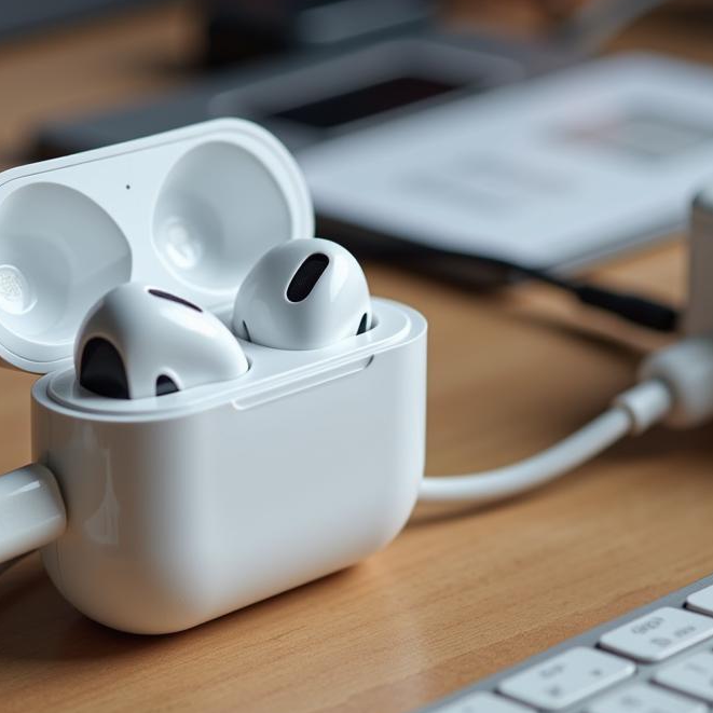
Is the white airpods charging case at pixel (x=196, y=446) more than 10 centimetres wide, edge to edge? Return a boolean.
false
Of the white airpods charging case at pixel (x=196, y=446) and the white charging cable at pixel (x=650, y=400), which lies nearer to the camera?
white airpods charging case
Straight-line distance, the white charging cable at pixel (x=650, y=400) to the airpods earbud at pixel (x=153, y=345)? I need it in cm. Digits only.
11.9
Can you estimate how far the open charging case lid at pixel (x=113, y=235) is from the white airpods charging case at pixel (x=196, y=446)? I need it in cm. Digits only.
4.1
